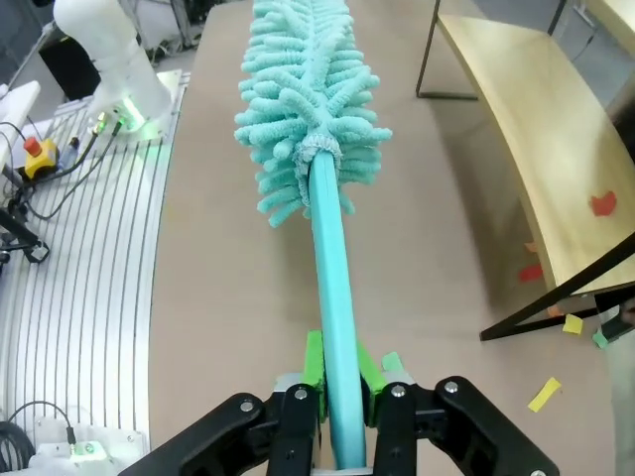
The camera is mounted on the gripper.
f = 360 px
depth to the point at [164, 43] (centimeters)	188.7
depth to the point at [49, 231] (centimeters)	62.0
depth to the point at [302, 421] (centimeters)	9.2
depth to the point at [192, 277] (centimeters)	43.0
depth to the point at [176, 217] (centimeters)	46.6
